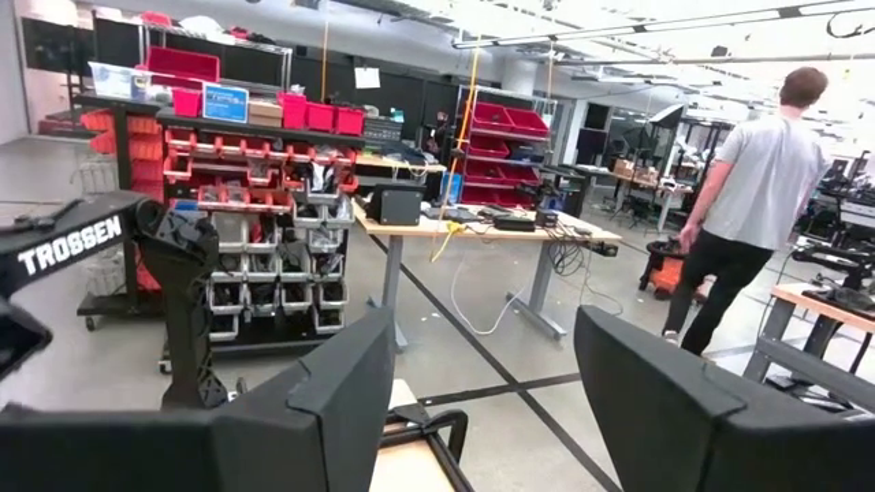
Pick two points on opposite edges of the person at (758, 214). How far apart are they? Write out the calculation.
Real span ≈ 51.8 cm
Edges: (705, 184), (790, 232)
Apparent span = sqrt((790 - 705)^2 + (232 - 184)^2) = 98 px
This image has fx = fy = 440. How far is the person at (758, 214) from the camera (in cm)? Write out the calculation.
Distance = focal length * real span / apparent span = 440 * 51.8 / 98 = 232.6 cm
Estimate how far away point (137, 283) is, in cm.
249.2
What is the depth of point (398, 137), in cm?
524.2
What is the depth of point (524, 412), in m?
2.305
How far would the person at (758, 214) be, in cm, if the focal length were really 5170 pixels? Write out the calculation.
Distance = focal length * real span / apparent span = 5170 * 51.8 / 98 = 2732.7 cm
